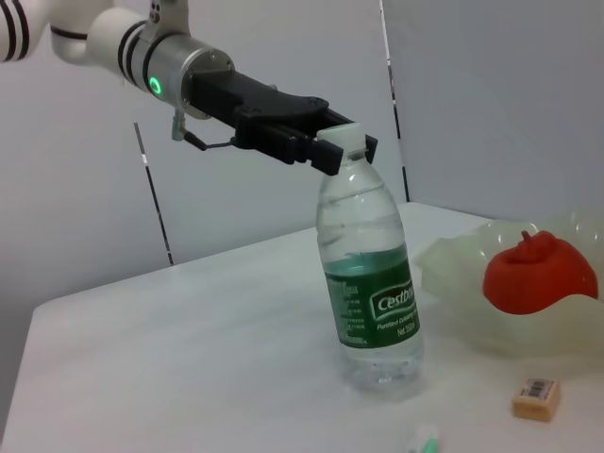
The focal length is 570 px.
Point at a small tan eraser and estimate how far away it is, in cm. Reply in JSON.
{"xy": [535, 401], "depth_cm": 35.0}
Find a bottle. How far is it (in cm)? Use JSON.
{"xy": [360, 226], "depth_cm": 38.3}
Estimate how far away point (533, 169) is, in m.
0.689
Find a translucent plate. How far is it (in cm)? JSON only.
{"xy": [569, 327], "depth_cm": 38.9}
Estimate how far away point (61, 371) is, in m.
0.553
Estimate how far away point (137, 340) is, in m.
0.594
